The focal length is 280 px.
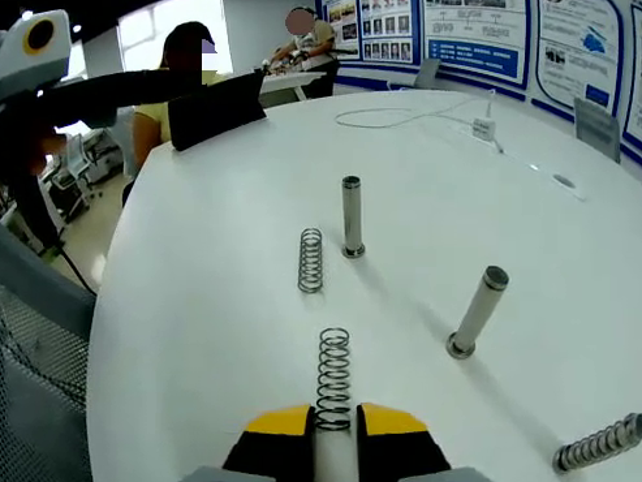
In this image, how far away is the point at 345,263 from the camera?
0.191 meters

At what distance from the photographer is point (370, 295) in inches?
6.58

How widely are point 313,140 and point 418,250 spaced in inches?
11.62

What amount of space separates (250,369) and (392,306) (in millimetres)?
91

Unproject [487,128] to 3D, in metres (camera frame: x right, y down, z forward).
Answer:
(0.277, -0.203, 0.377)

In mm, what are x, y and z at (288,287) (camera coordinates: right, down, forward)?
(-22, 31, 180)

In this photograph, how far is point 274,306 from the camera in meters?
0.168

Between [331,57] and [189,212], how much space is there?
260.9cm

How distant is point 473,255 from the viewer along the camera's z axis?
184mm

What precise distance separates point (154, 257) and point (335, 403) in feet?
0.693

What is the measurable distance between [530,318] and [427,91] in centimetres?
97.0

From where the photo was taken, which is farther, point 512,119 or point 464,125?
point 512,119

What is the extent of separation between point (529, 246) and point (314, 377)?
0.204m

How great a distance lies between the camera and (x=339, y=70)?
149.55 inches

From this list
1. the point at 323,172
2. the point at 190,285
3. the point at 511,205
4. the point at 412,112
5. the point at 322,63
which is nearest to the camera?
the point at 190,285

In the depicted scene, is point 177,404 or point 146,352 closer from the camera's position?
point 177,404

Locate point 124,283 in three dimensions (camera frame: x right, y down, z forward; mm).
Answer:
(-183, 32, 204)

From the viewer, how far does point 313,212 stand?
248 millimetres

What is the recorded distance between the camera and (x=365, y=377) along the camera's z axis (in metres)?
0.125

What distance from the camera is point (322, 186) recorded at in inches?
11.25

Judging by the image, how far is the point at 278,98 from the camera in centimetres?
224.5

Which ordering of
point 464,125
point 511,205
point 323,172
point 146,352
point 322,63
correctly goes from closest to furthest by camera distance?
point 146,352 < point 511,205 < point 323,172 < point 464,125 < point 322,63

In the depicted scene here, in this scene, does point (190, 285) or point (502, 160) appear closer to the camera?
point (190, 285)
